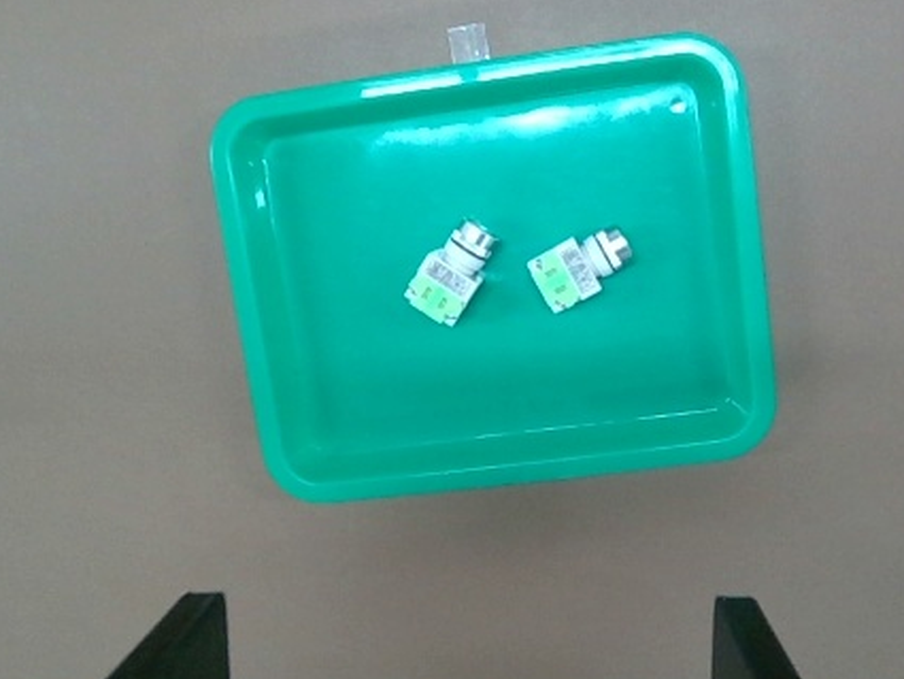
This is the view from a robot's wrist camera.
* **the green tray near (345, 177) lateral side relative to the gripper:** Left
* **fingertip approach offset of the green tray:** 39 centimeters
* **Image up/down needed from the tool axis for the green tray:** Up
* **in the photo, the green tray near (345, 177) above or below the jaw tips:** Above
